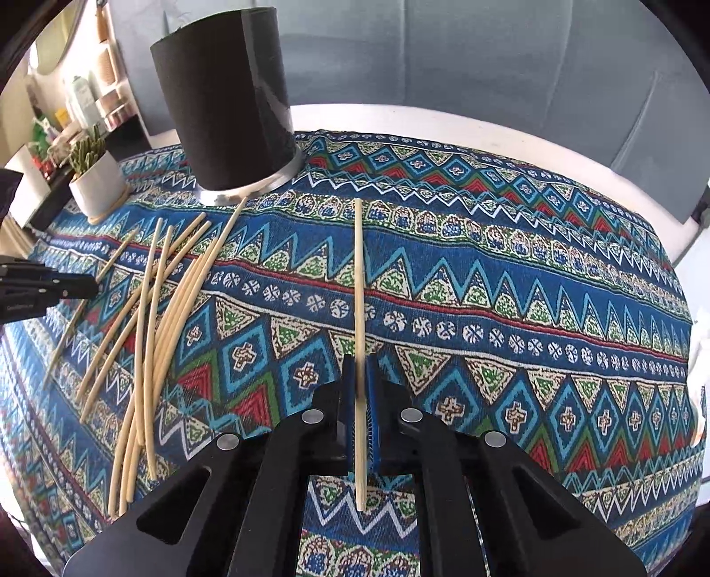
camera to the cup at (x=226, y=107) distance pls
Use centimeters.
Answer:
Approximately 14.8 centimeters
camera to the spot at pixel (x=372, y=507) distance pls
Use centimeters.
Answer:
Approximately 9.3 centimeters
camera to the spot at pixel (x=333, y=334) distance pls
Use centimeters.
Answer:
Approximately 14.2 centimeters
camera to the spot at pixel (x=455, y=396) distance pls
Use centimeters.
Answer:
Approximately 12.0 centimeters
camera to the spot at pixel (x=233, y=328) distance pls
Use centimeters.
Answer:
Approximately 14.5 centimeters
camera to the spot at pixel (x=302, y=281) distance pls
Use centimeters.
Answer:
Approximately 16.1 centimeters
